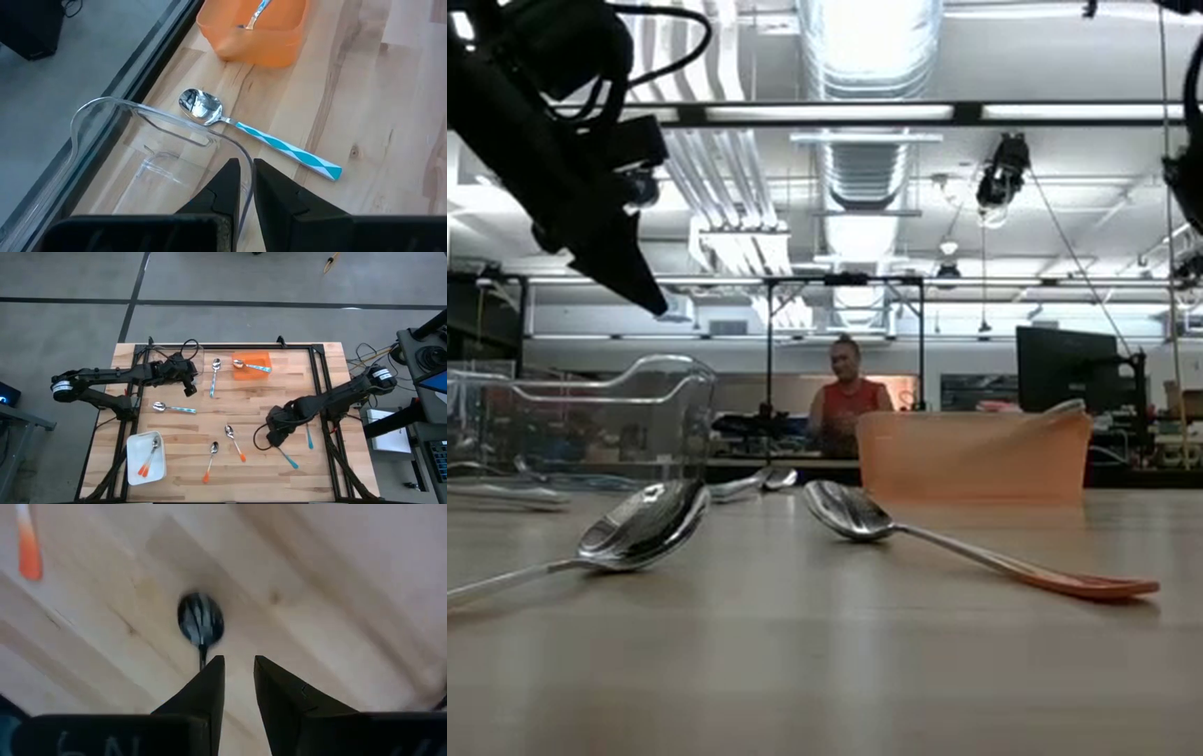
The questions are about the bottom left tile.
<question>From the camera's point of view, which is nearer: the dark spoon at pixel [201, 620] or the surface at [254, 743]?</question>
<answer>I'd say the dark spoon at pixel [201, 620].</answer>
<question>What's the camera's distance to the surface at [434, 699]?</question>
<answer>Close to 0.162 meters.</answer>
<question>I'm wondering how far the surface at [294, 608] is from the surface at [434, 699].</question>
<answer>My estimate is 0.122 meters.</answer>
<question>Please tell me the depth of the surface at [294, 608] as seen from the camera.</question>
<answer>0.156 meters, roughly.</answer>
